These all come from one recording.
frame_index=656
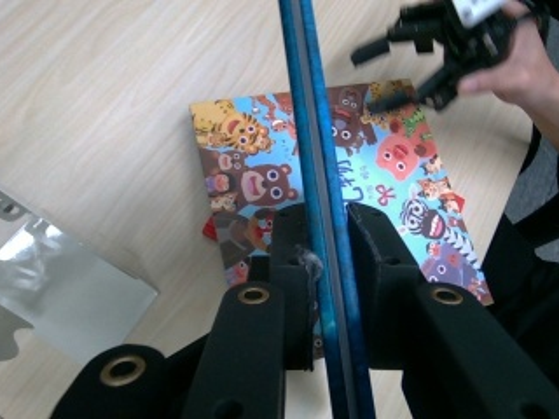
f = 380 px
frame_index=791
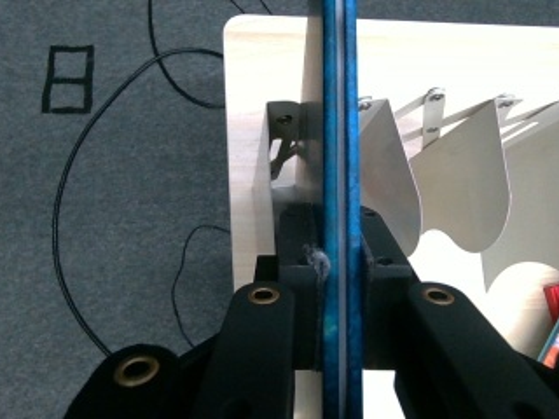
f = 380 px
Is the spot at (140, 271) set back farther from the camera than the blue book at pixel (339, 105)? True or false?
true
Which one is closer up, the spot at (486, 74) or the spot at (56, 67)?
the spot at (486, 74)
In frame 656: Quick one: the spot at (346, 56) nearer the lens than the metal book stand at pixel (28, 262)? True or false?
false
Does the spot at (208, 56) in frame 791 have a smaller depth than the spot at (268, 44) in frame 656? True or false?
false
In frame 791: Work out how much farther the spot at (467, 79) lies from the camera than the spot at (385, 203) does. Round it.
15 centimeters
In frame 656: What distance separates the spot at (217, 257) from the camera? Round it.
38 centimeters
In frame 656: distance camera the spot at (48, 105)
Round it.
38 centimeters
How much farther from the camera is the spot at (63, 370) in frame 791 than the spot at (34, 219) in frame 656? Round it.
54 centimeters
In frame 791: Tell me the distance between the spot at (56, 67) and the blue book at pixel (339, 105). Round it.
118 centimeters
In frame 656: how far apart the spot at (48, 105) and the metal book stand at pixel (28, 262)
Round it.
16 centimeters
